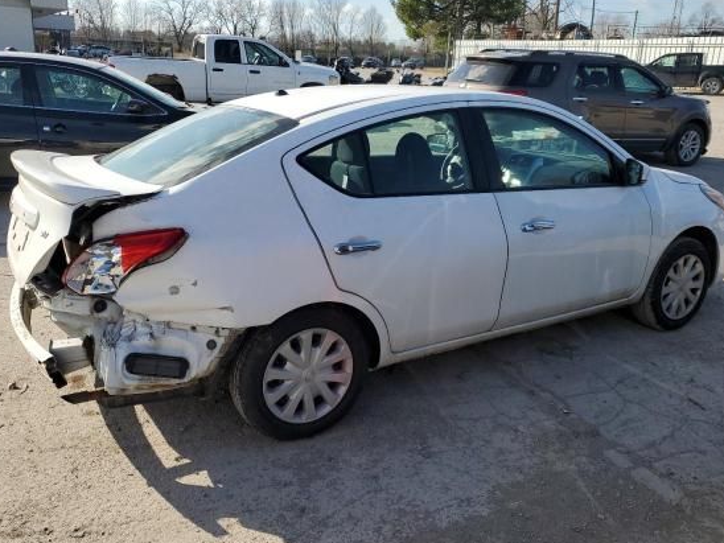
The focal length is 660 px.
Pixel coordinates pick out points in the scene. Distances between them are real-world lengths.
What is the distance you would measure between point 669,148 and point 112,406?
11.2 meters

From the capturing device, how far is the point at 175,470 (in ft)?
9.75

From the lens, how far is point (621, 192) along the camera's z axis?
13.4 ft

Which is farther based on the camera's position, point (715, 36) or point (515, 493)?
point (715, 36)

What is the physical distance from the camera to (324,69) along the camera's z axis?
670 inches

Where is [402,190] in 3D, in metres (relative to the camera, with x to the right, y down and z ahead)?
(0.20, -0.40, 3.29)

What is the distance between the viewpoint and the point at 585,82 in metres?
10.4

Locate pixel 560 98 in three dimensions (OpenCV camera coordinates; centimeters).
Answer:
(304, -265, 1008)

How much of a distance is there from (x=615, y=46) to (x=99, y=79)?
3772cm

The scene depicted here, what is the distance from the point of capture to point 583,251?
12.7 ft

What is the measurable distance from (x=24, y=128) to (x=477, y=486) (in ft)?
21.2

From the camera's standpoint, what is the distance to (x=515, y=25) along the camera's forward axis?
56.3 meters

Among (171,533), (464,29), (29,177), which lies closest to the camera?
(171,533)

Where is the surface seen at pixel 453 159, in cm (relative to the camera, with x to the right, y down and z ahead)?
(49, -59, 349)

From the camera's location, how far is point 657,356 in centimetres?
425

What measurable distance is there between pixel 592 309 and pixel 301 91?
2.24 metres

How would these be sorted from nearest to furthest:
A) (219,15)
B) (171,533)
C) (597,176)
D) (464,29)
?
(171,533) → (597,176) → (464,29) → (219,15)

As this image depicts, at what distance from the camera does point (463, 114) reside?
354cm

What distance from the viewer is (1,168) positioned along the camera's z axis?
7.12 metres

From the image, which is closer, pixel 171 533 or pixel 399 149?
pixel 171 533

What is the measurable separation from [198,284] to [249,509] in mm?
948

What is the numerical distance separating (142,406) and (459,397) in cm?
171
